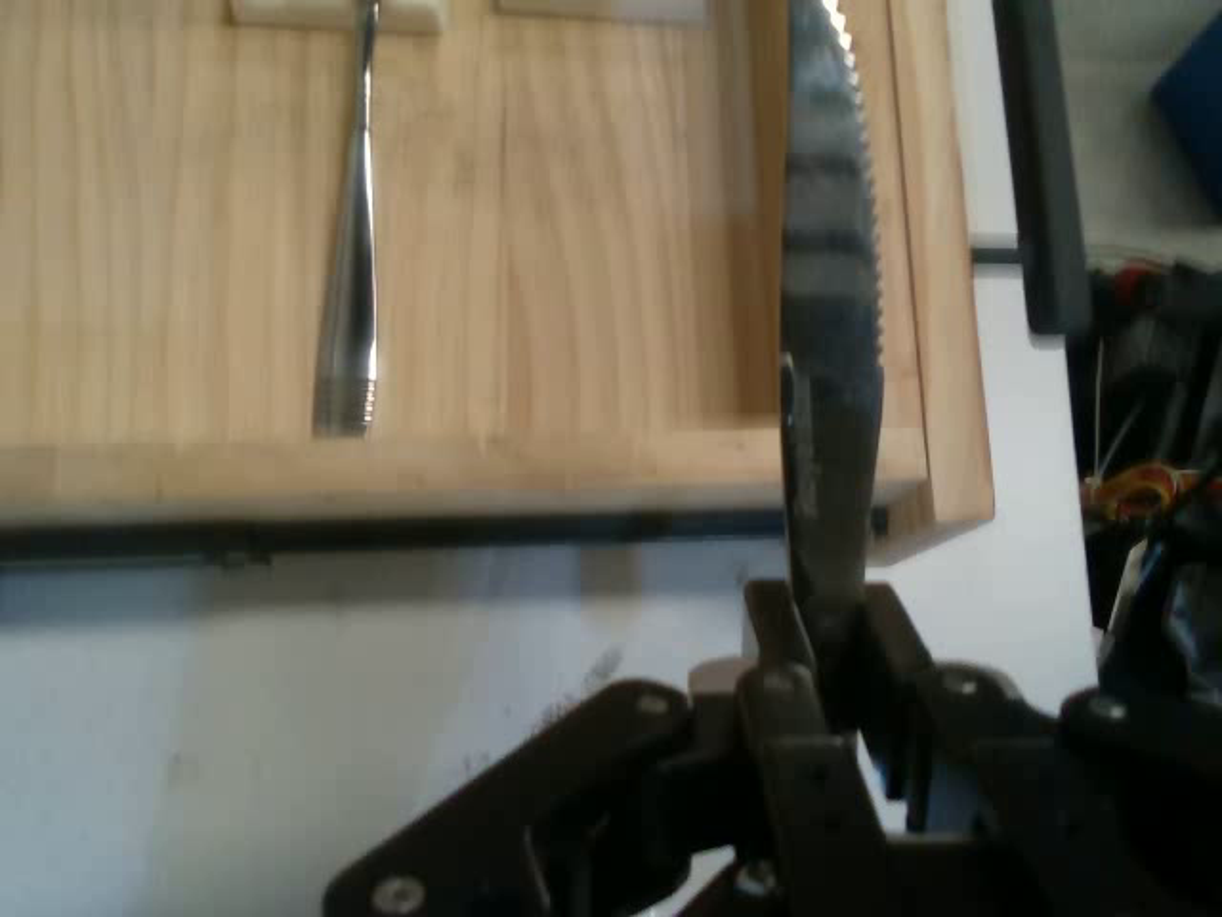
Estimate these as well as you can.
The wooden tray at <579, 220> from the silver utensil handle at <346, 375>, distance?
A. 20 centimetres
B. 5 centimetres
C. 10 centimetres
C

